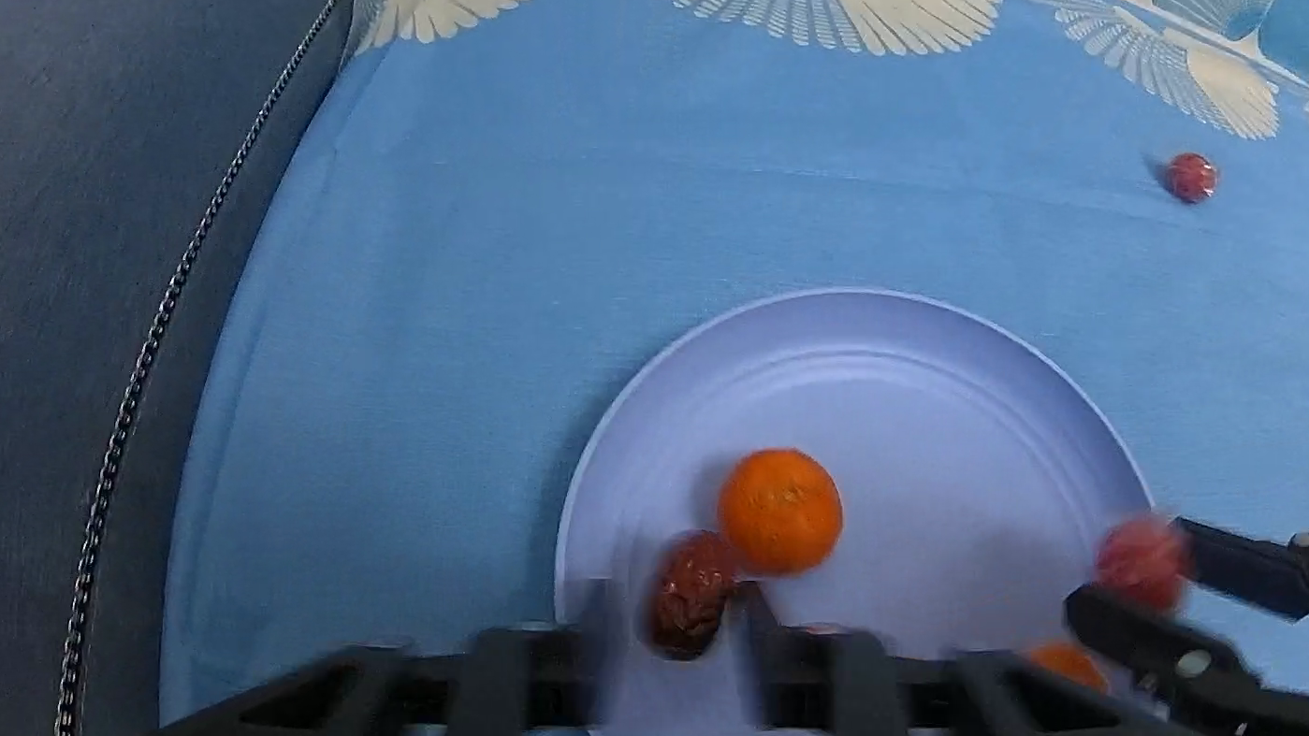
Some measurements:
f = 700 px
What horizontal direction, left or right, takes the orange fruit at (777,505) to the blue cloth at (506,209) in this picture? left
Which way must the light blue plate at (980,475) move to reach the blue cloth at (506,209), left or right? left
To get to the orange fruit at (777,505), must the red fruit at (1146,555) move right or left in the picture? left
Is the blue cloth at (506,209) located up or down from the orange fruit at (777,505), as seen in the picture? up
